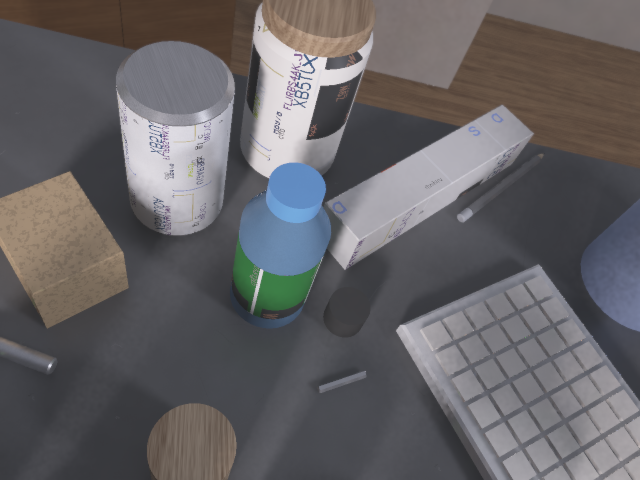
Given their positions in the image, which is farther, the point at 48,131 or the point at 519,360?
the point at 48,131

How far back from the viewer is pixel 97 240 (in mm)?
361

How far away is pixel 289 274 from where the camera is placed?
0.341 meters

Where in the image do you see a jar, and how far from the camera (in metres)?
(303, 80), 0.375 metres

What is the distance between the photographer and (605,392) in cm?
40.9

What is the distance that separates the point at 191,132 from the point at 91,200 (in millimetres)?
134

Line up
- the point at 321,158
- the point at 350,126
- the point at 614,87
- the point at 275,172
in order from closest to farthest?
1. the point at 275,172
2. the point at 321,158
3. the point at 350,126
4. the point at 614,87

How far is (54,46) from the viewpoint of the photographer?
1.635 ft

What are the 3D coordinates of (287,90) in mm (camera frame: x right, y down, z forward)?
(-21, -96, 385)

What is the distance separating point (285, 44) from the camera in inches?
14.28

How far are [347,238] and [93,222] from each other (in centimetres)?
16.4

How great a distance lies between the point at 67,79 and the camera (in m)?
0.483

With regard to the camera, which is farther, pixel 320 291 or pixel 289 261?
pixel 320 291

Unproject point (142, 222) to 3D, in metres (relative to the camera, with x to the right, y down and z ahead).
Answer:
(-0.124, -0.012, 0.421)

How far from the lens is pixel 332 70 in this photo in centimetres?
37.0

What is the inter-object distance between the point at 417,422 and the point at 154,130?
0.243 meters

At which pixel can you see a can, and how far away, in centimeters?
(175, 134), 33.4 centimeters

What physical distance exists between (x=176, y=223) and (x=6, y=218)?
103 mm

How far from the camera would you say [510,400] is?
392 millimetres
